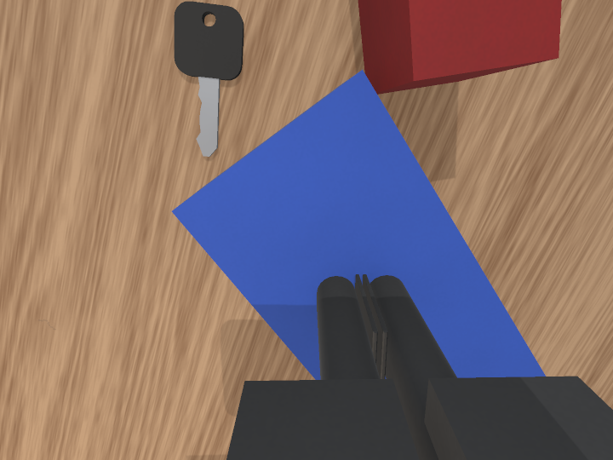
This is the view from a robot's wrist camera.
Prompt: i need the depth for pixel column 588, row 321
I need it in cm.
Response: 14.7

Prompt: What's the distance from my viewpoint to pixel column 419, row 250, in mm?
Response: 95

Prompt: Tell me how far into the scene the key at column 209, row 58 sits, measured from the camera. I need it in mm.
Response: 109

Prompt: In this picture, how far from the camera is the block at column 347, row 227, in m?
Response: 0.092

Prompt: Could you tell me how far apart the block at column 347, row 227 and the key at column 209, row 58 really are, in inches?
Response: 2.7

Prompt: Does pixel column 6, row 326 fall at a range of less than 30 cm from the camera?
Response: Yes.

